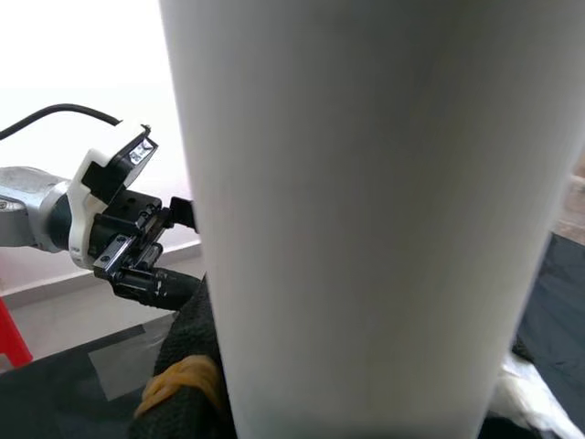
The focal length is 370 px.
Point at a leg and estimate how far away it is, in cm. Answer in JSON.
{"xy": [366, 220], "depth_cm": 4.8}
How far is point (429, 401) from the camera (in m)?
0.061
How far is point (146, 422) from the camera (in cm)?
6.2
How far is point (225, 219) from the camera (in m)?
0.054
